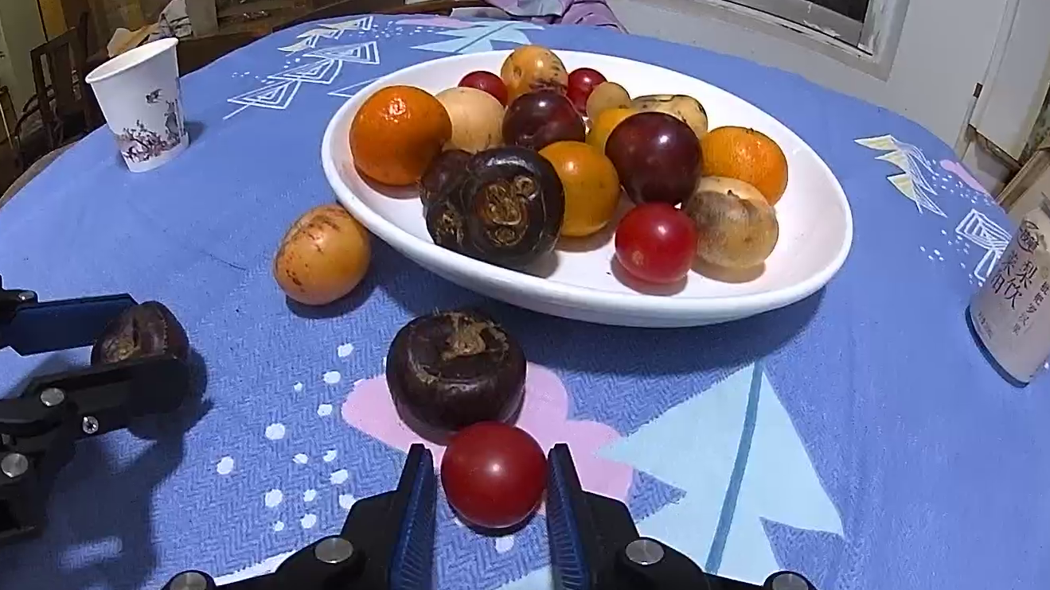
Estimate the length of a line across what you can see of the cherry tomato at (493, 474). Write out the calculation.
Real size ≈ 2.7 cm
Edge pixels: (493, 421), (493, 528)
Size in pixels = 528 - 421 = 107 px
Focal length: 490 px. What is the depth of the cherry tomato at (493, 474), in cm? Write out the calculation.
Depth = focal length * real size / size in pixels = 490 * 2.7 / 107 = 12.4 cm
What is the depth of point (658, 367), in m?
0.162
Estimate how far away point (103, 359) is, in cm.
12.8
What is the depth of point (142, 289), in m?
0.189
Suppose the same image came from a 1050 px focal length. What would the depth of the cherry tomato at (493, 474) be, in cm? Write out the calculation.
Depth = focal length * real size / size in pixels = 1050 * 2.7 / 107 = 26.5 cm
